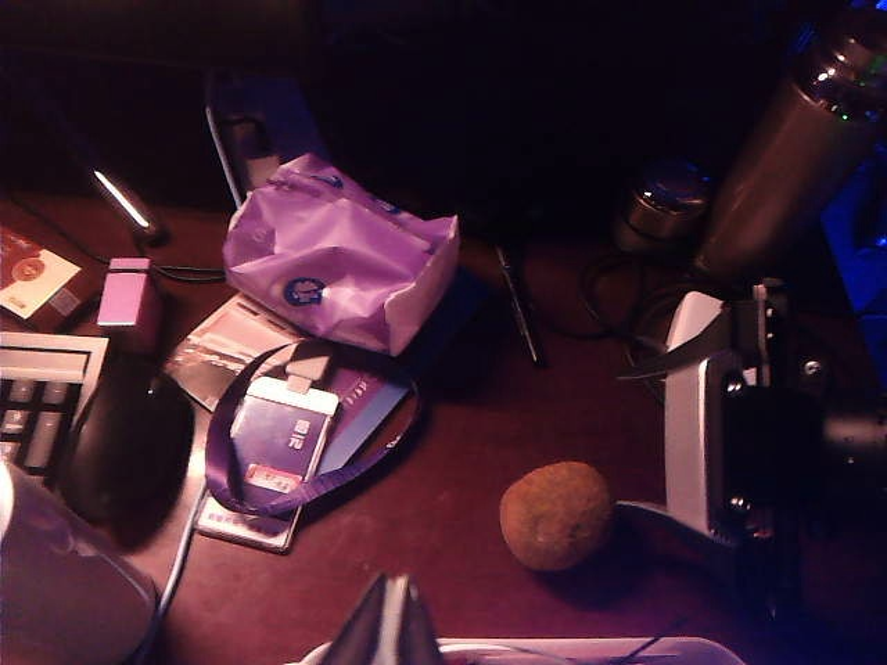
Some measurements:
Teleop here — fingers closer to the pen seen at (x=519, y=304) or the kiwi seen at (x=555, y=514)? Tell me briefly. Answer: closer: the kiwi
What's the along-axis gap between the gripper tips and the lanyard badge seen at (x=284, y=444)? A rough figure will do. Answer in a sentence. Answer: The lanyard badge seen at (x=284, y=444) is 26 centimeters ahead.
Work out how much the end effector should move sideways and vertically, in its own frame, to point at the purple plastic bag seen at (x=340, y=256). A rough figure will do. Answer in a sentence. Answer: To center the purple plastic bag seen at (x=340, y=256) on the tool axis, the gripper moves 7 centimeters to the left and 7 centimeters down.
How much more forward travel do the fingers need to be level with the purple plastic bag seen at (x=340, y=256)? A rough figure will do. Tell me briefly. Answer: 31 centimeters.
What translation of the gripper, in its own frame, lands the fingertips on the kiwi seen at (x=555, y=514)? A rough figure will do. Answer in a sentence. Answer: The hand-frame displacement from the fingertips to the kiwi seen at (x=555, y=514) is 6 centimeters to the right, 19 centimeters down and 20 centimeters forward.
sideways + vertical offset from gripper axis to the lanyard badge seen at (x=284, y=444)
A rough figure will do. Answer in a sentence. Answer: The in-plane displacement from the gripper axis to the lanyard badge seen at (x=284, y=444) amounts to 11 centimeters to the left and 18 centimeters down.
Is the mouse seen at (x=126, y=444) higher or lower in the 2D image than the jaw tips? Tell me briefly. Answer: In the 2D image, the mouse seen at (x=126, y=444) appears higher than the jaw tips.
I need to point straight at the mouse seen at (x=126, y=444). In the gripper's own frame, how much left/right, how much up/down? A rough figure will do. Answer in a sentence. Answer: The sideways and vertical offset from the gripper's axis to the mouse seen at (x=126, y=444) is 19 centimeters to the left and 16 centimeters down.
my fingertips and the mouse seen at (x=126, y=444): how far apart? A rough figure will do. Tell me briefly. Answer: 33 centimeters from the fingertips.
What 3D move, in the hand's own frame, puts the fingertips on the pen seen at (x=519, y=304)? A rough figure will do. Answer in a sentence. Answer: The fingertips will meet the pen seen at (x=519, y=304) after a gripper-frame move of 6 centimeters to the right, 14 centimeters down and 38 centimeters forward.
